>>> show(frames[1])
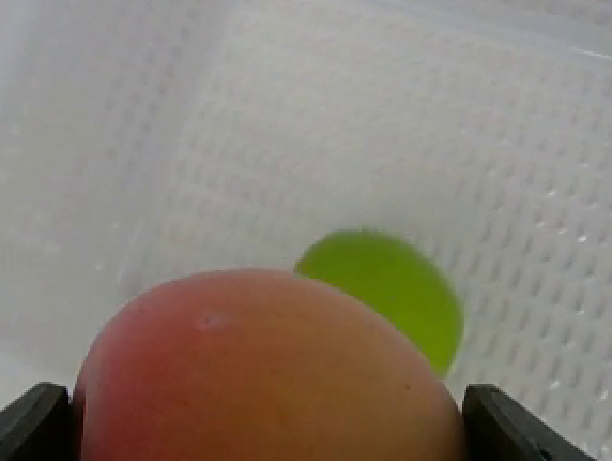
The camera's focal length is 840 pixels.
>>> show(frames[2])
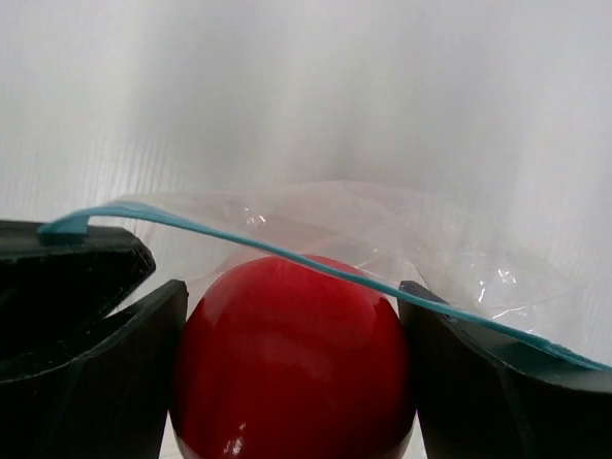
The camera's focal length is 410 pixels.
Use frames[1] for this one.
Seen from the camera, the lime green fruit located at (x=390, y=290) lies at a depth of 32 centimeters.
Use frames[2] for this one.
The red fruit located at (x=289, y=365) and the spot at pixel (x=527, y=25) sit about 24 centimeters from each other.
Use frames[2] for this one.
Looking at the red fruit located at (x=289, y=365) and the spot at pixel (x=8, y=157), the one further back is the spot at pixel (x=8, y=157).
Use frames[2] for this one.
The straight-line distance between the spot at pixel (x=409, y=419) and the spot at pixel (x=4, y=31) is 32 centimeters.
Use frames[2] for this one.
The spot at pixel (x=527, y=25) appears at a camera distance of 23 centimeters.
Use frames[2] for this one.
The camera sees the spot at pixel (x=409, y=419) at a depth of 12 centimeters.
